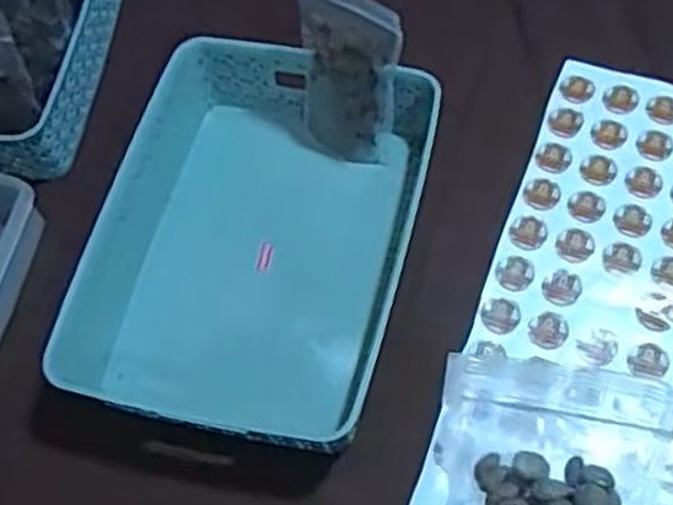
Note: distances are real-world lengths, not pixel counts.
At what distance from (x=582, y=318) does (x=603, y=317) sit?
16 millimetres

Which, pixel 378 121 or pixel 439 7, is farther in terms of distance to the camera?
pixel 439 7

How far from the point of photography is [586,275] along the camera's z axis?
0.676 metres

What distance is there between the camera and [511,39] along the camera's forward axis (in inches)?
29.17

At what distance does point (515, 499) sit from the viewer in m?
0.356

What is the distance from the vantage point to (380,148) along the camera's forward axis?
0.745 meters

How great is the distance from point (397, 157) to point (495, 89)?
0.103m

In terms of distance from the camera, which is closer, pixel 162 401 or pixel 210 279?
pixel 162 401

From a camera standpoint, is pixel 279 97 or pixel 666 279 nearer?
pixel 666 279

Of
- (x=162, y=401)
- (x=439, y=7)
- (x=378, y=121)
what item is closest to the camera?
(x=162, y=401)

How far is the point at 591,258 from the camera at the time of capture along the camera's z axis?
683 mm

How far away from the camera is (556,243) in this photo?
69.2 cm

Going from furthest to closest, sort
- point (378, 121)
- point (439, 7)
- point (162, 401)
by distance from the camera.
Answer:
point (439, 7) → point (378, 121) → point (162, 401)

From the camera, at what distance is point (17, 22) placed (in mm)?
688

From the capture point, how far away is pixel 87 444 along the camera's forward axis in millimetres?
644

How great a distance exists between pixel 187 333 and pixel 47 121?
214mm

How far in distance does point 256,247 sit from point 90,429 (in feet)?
0.637

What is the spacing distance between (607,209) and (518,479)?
39.6 cm

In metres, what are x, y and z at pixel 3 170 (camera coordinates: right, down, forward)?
(-0.285, -0.070, 0.755)

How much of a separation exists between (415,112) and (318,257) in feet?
0.512

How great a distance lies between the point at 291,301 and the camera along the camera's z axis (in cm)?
69.8

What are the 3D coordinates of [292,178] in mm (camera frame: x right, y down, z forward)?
(-37, -63, 746)

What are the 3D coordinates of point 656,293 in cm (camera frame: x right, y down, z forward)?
(25.3, 3.2, 66.2)
